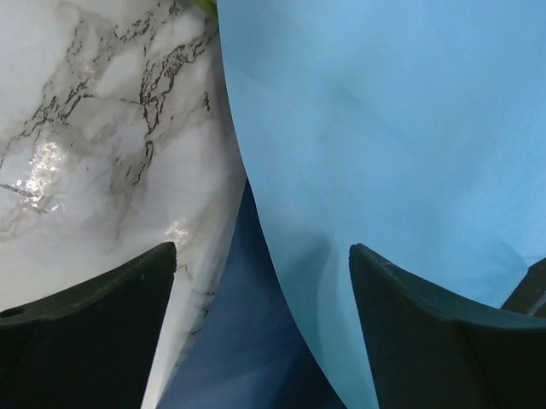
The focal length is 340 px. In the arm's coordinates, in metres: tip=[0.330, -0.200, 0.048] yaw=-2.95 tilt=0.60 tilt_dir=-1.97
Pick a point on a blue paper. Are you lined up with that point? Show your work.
Blue paper: pixel (389, 117)
Spot straight below the gripper: (242, 223)
Gap right in the picture ~ 0.082 m
Gap up in the picture ~ 0.051 m
Picture right, in the arm's axes = (cos(yaw), sin(yaw)) = (cos(-2.95), sin(-2.95)) = (-0.982, -0.190)
Picture up, in the arm's axes = (-sin(yaw), cos(yaw)) = (0.190, -0.982)
Move = gap right * picture right + gap up * picture up = 0.082 * (-0.982, -0.190) + 0.051 * (0.190, -0.982) = (-0.071, -0.066) m
Goal = tip + move = (0.330, -0.200) + (-0.071, -0.066) = (0.259, -0.266) m
Length of the move = sqrt((-0.071)**2 + (-0.066)**2) = 0.097 m
Lined up (within 0.02 m)? 0.097 >= 0.02, so no
